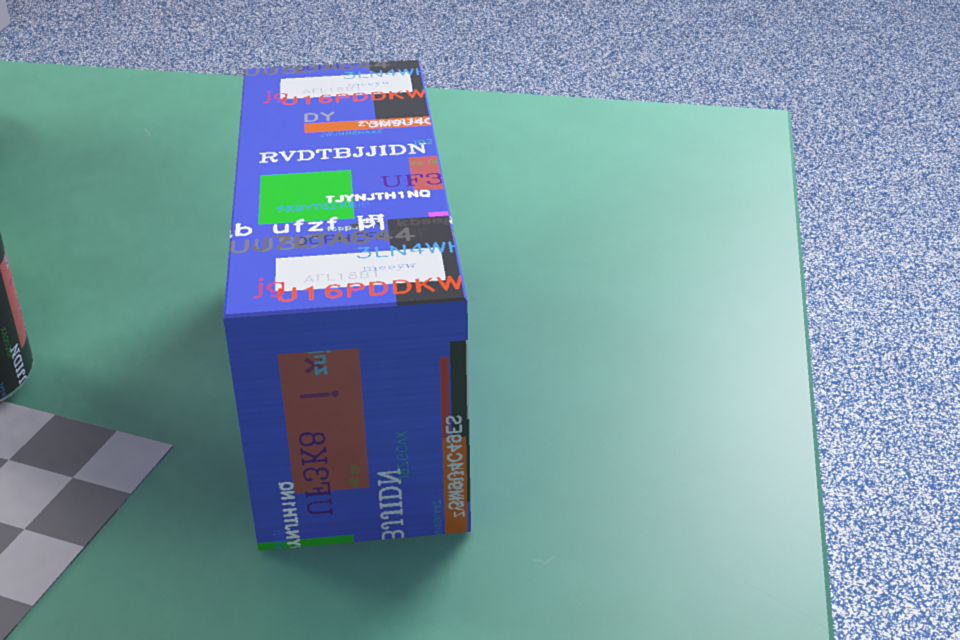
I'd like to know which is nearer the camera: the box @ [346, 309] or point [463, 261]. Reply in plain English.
That would be the box @ [346, 309].
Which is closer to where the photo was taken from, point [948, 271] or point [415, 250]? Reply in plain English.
Point [415, 250] is in front.
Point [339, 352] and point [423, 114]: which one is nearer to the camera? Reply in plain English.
Going with point [339, 352].
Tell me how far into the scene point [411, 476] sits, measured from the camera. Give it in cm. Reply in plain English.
I'd estimate 39 centimeters.
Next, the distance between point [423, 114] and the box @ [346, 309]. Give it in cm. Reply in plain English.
roughly 12 centimeters
